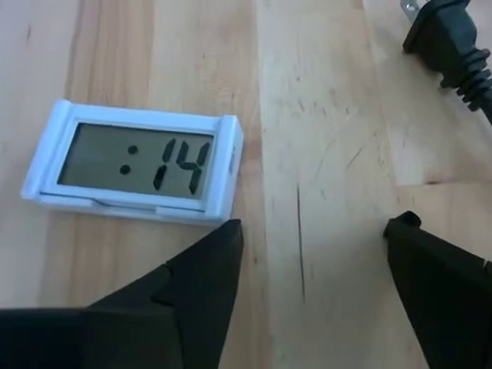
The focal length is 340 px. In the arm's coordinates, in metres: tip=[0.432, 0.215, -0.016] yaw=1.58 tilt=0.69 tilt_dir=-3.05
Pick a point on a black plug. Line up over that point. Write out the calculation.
Black plug: pixel (441, 39)
Where the gripper would land: (323, 243)
Gap right in the picture ≈ 0.042 m
Gap up in the picture ≈ 0.069 m
Picture right, in the arm's axes = (cos(yaw), sin(yaw)) = (cos(1.58), sin(1.58)) = (-0.009, 1.000)
Picture up, in the arm's axes = (-sin(yaw), cos(yaw)) = (-1.000, -0.009)
Move = gap right × picture right + gap up × picture up = 0.042 × (-0.009, 1.000) + 0.069 × (-1.000, -0.009) = (-0.069, 0.041) m
Target = tip + move = (0.432, 0.215) + (-0.069, 0.041) = (0.363, 0.256) m
Distance to move = √((-0.069)² + 0.041²) = 0.080 m
Lined up already (within 0.02 m)? 0.080 ≥ 0.02, so no
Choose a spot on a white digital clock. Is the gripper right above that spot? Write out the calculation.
White digital clock: pixel (142, 164)
Where the gripper would land: (323, 243)
Gap right in the picture ≈ -0.058 m
Gap up in the picture ≈ 0.023 m
Picture right, in the arm's axes = (cos(yaw), sin(yaw)) = (cos(1.58), sin(1.58)) = (-0.009, 1.000)
Picture up, in the arm's axes = (-sin(yaw), cos(yaw)) = (-1.000, -0.009)
Move = gap right × picture right + gap up × picture up = -0.058 × (-0.009, 1.000) + 0.023 × (-1.000, -0.009) = (-0.022, -0.058) m
Target = tip + move = (0.432, 0.215) + (-0.022, -0.058) = (0.410, 0.157) m
Distance to move = √((-0.022)² + (-0.058)²) = 0.062 m
Lined up (within 0.02 m)? 0.062 ≥ 0.02, so no
